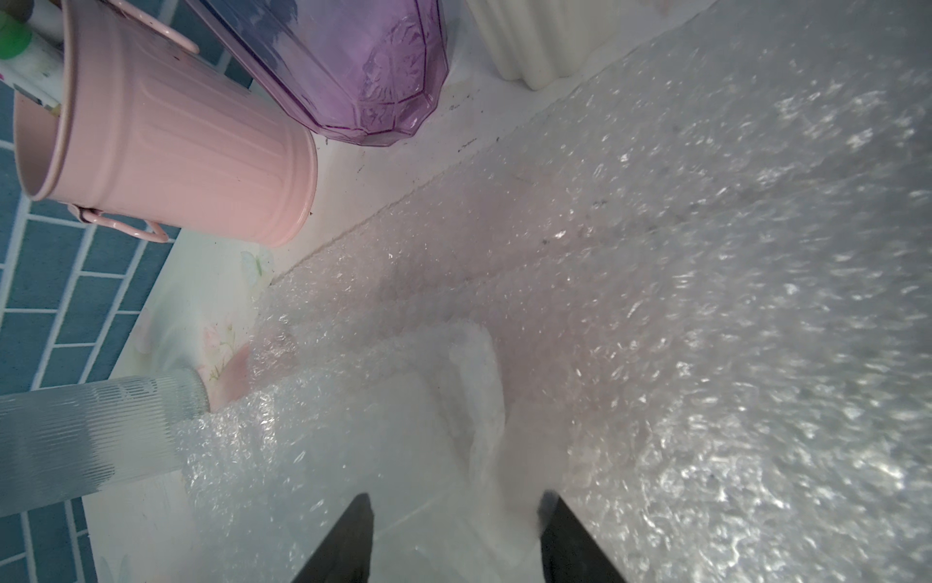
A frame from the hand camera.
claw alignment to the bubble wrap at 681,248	3 in to the right and 2 in up
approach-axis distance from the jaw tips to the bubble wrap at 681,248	2 in
